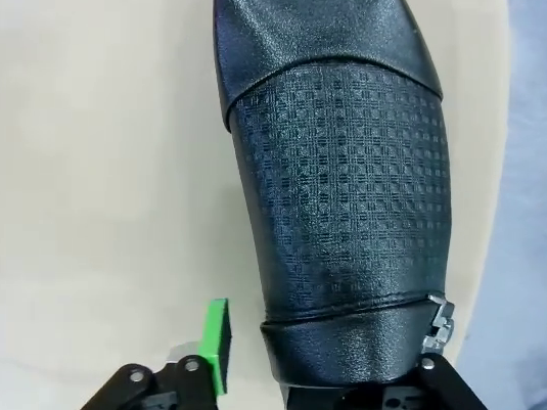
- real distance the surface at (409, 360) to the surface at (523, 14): 123 centimetres
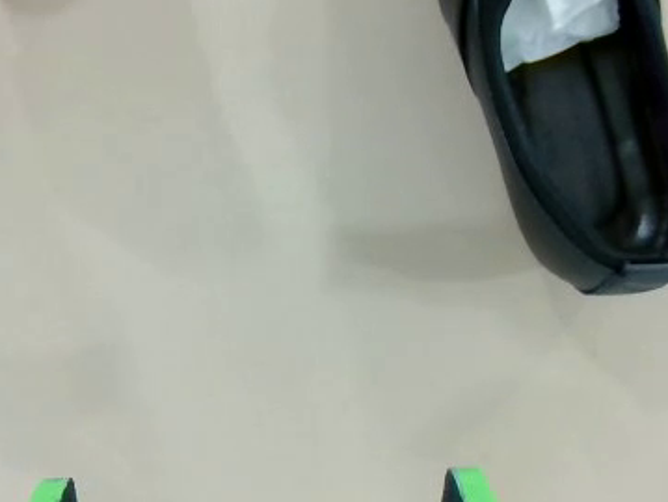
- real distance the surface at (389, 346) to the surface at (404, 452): 6 centimetres
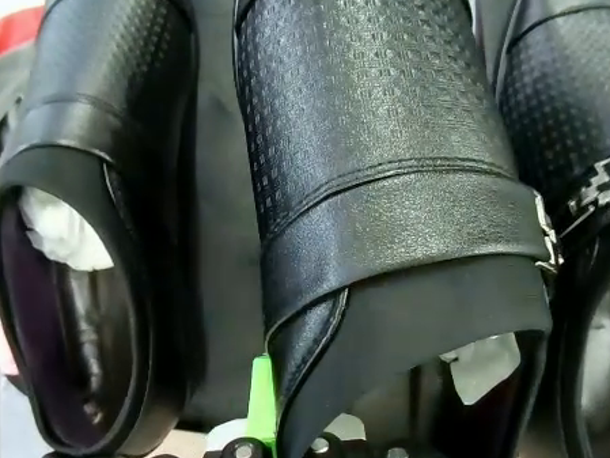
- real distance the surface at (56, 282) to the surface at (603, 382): 25 centimetres
